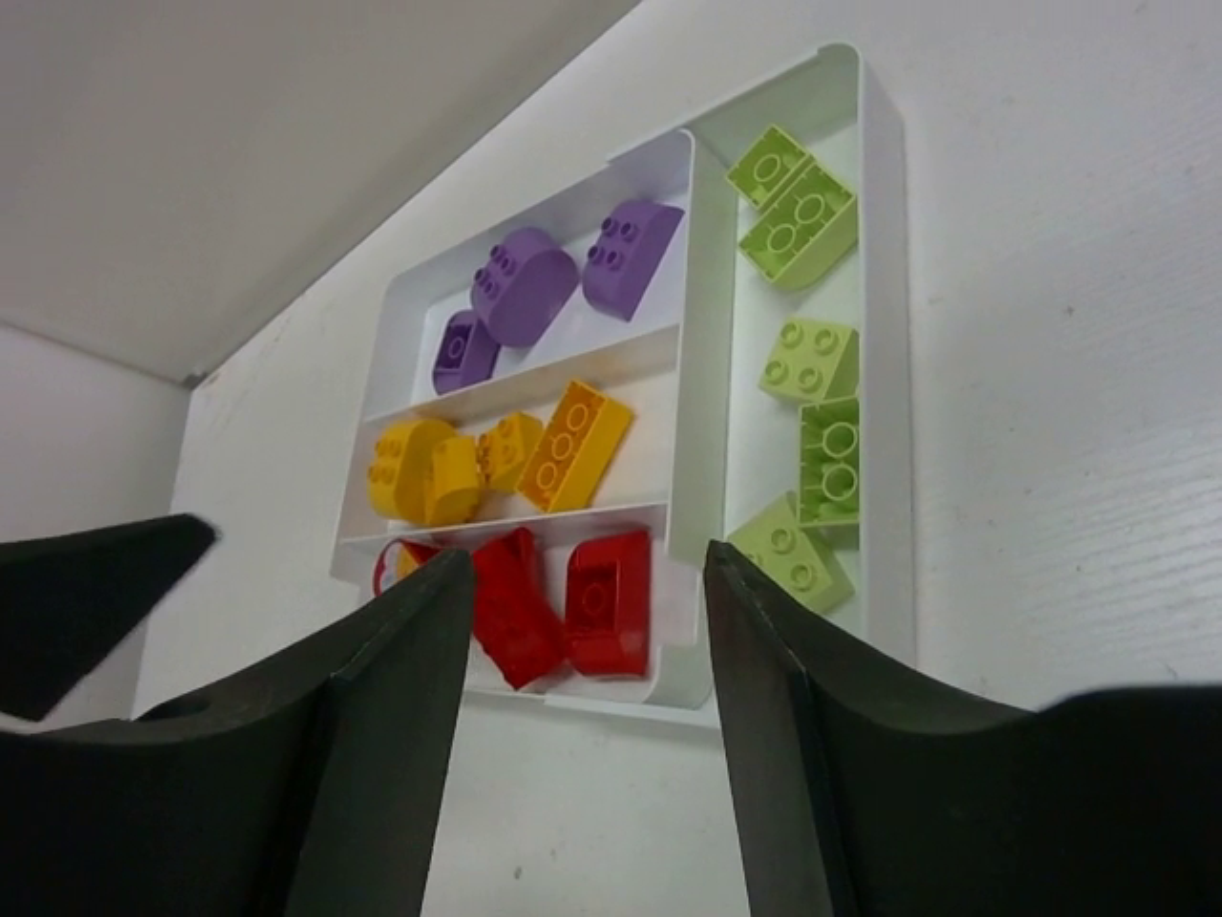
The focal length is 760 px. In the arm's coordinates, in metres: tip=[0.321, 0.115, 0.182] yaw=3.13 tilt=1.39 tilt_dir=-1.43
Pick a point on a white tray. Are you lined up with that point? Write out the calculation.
White tray: pixel (707, 457)
Where the gripper would land if it went straight down: (911, 672)
Offset right in the picture ≈ -0.060 m
Offset up in the picture ≈ 0.093 m
Picture right, in the arm's axes = (cos(yaw), sin(yaw)) = (cos(3.13), sin(3.13)) = (-1.000, 0.012)
Picture up, in the arm's axes = (-sin(yaw), cos(yaw)) = (-0.012, -1.000)
Move = offset right × picture right + offset up × picture up = -0.060 × (-1.000, 0.012) + 0.093 × (-0.012, -1.000) = (0.059, -0.094) m
Goal = tip + move = (0.321, 0.115) + (0.059, -0.094) = (0.380, 0.021) m
Distance to move = √(0.059² + (-0.094)²) = 0.111 m
Lined up (within 0.02 m)? 0.111 ≥ 0.02, so no
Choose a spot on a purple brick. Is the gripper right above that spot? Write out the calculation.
Purple brick: pixel (464, 362)
Where the gripper would land if it went straight down: (911, 672)
Offset right in the picture ≈ -0.213 m
Offset up in the picture ≈ 0.203 m
Picture right, in the arm's axes = (cos(yaw), sin(yaw)) = (cos(3.13), sin(3.13)) = (-1.000, 0.012)
Picture up, in the arm's axes = (-sin(yaw), cos(yaw)) = (-0.012, -1.000)
Move = offset right × picture right + offset up × picture up = -0.213 × (-1.000, 0.012) + 0.203 × (-0.012, -1.000) = (0.211, -0.206) m
Goal = tip + move = (0.321, 0.115) + (0.211, -0.206) = (0.532, -0.091) m
Distance to move = √(0.211² + (-0.206)²) = 0.295 m
Lined up (within 0.02 m)? 0.295 ≥ 0.02, so no
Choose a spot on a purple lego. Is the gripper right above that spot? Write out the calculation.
Purple lego: pixel (524, 285)
Where the gripper would land if it went straight down: (911, 672)
Offset right in the picture ≈ -0.154 m
Offset up in the picture ≈ 0.221 m
Picture right, in the arm's axes = (cos(yaw), sin(yaw)) = (cos(3.13), sin(3.13)) = (-1.000, 0.012)
Picture up, in the arm's axes = (-sin(yaw), cos(yaw)) = (-0.012, -1.000)
Move = offset right × picture right + offset up × picture up = -0.154 × (-1.000, 0.012) + 0.221 × (-0.012, -1.000) = (0.151, -0.223) m
Goal = tip + move = (0.321, 0.115) + (0.151, -0.223) = (0.472, -0.108) m
Distance to move = √(0.151² + (-0.223)²) = 0.269 m
Lined up (within 0.02 m)? 0.269 ≥ 0.02, so no
